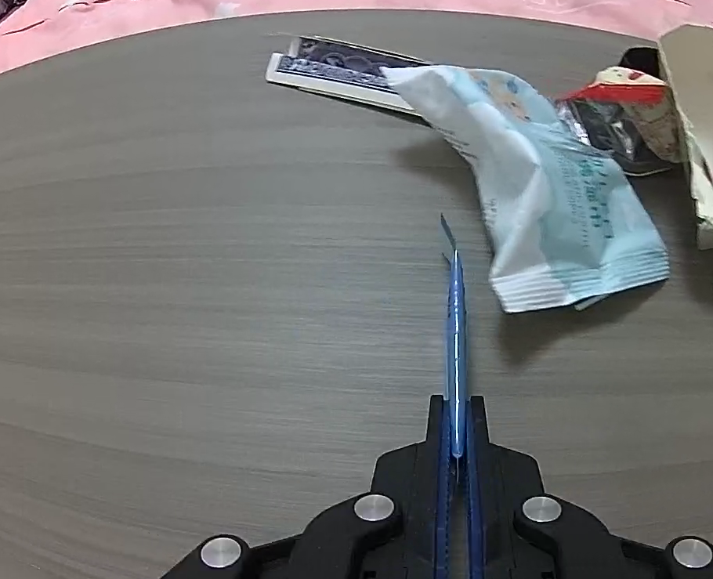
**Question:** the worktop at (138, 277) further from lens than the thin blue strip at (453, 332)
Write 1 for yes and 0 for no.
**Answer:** 1

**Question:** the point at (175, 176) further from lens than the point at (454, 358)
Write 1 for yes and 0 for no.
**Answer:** 1

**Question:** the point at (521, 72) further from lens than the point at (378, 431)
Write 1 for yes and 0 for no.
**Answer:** 1

